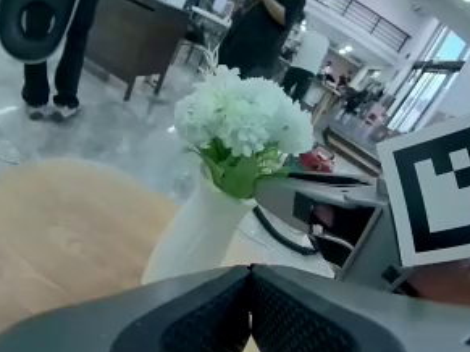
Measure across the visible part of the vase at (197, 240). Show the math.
Real size ≈ 7.3 cm
Edges: (170, 225), (223, 256)
Apparent size = sqrt((223 - 170)^2 + (256 - 225)^2) = 61 px
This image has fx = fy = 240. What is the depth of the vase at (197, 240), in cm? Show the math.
Depth = focal length * real size / apparent size = 240 * 7.3 / 61 = 28.7 cm
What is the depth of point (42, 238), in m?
0.297
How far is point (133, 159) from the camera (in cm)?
125.6
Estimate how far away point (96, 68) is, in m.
1.904
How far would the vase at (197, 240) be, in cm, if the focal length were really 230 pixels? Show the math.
Depth = focal length * real size / apparent size = 230 * 7.3 / 61 = 27.5 cm
